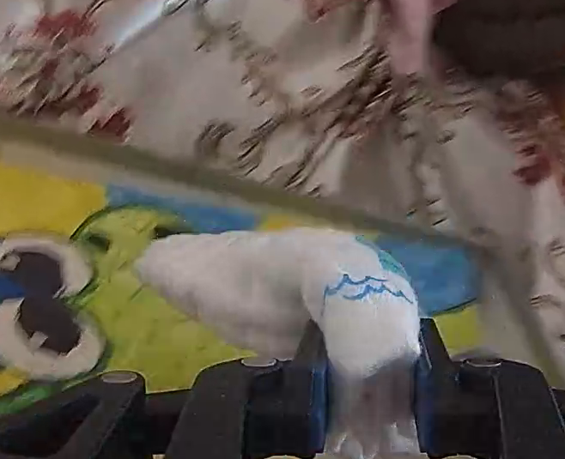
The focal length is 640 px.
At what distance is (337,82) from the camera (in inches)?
18.37

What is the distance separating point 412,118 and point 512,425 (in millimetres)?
476

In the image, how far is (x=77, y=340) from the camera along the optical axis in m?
0.276

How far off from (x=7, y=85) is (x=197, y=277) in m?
0.236

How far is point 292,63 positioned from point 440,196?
148 mm

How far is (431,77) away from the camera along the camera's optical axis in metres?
0.582

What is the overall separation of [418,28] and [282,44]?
0.168 m

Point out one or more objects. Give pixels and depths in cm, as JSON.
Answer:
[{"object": "white cloth", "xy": [277, 286], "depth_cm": 15.3}]

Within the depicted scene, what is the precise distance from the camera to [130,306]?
30.3 centimetres

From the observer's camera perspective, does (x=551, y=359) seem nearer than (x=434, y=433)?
No

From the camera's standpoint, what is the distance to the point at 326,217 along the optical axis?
382mm

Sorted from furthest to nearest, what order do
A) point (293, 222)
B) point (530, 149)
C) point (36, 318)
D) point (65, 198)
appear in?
point (530, 149), point (293, 222), point (65, 198), point (36, 318)

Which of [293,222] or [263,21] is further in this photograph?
[263,21]

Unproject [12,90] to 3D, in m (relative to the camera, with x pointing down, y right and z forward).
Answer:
(-0.076, -0.157, 0.341)

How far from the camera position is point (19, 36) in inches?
13.74

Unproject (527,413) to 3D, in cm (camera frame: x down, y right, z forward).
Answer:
(2.7, 3.4, 8.3)

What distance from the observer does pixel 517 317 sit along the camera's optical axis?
350 mm

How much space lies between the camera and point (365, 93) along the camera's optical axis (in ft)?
1.668
